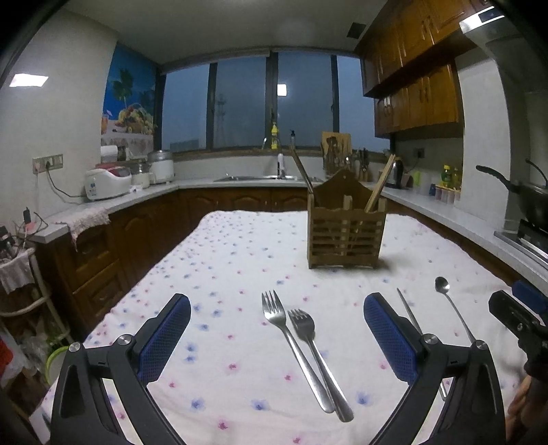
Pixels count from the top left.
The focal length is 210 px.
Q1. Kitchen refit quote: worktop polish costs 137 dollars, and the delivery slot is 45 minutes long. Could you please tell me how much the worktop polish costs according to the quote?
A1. The worktop polish costs 137 dollars.

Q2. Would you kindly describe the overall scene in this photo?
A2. This is a kitchen with counters running around the walls and windows at the back. In the foreground, a table covered with a pale patterned cloth holds several utensils and a brown holder. Dark gripper parts with blue pads reach in from both sides.

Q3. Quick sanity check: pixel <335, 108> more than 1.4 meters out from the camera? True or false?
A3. True.

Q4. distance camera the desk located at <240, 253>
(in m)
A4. Approx. 0.46 meters.

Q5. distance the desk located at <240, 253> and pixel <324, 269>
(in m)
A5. Approx. 0.18 meters.

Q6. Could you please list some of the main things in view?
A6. Table, forks, spoon, brown holder, counters, cabinets, windows, pan, poster

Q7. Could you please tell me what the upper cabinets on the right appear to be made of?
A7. Brown wood

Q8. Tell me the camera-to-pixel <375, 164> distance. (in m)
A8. Approx. 1.86 meters.

